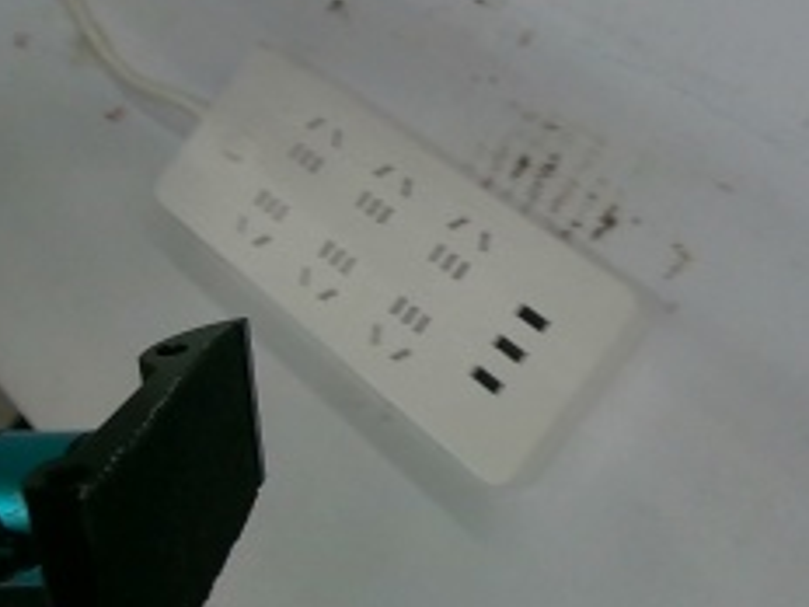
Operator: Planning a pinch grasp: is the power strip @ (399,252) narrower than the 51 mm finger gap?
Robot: no
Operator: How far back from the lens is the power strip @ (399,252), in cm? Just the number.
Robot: 29.9
